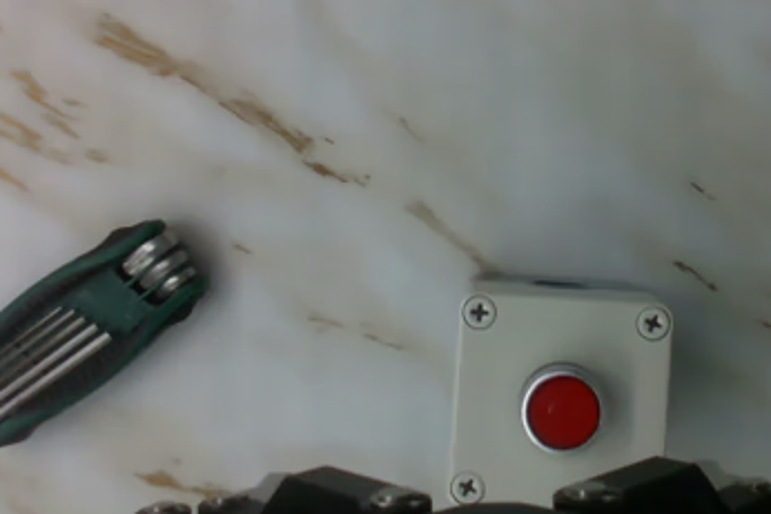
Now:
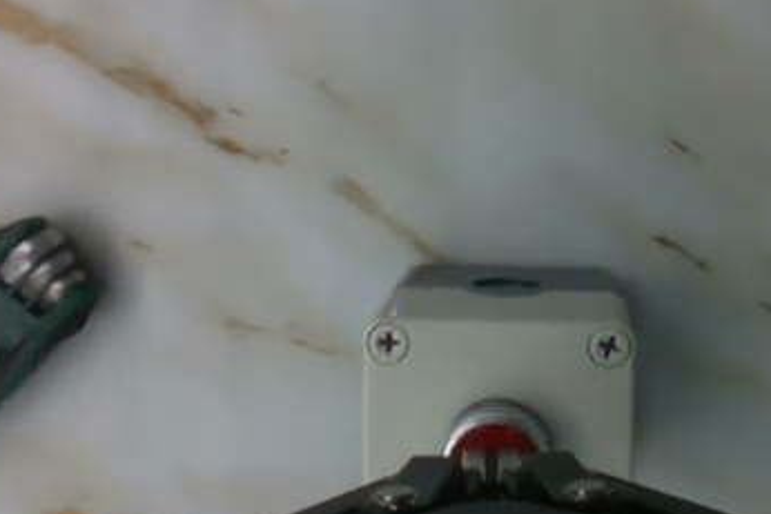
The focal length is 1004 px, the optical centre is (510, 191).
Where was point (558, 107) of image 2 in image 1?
[598, 151]
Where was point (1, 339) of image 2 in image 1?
[119, 322]
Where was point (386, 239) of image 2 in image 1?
[450, 253]
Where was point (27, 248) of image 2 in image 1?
[151, 246]
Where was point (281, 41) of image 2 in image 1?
[371, 83]
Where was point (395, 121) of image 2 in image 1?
[463, 155]
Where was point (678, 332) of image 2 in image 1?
[689, 342]
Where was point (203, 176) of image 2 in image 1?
[298, 193]
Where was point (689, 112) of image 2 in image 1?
[706, 160]
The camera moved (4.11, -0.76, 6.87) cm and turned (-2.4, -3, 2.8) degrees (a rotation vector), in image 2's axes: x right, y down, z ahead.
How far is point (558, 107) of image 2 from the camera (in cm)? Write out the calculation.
Same point in image 1: (598, 151)
Lens distortion: small
Corrected for the turn = (598, 151) rotated by (2.4, 3, -2.8) degrees = (648, 103)
Shift in x = 648 - 558 = 90 px
Pixels from centre = 648 - 510 = 138 px
Depth = (focal length · move right - pixels from centre · move ahead) / shift = (1004 · 4.11 - 138 · 6.87) / 90 = (4126.44 - 948.06) / 90 = 3178.38 / 90 = 35.3 cm
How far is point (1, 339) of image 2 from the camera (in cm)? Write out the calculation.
Same point in image 1: (119, 322)
Lens distortion: small
Corrected for the turn = (119, 322) rotated by (2.4, 3, -2.8) degrees = (186, 295)
Shift in x = 186 - 1 = 185 px
Pixels from centre = 186 - 510 = -324 px
Depth = (focal length · move right - pixels from centre · move ahead) / shift = (1004 · 4.11 - (-324) · 6.87) / 185 = (4126.44 - (-2225.88)) / 185 = 6352.32 / 185 = 34.3 cm
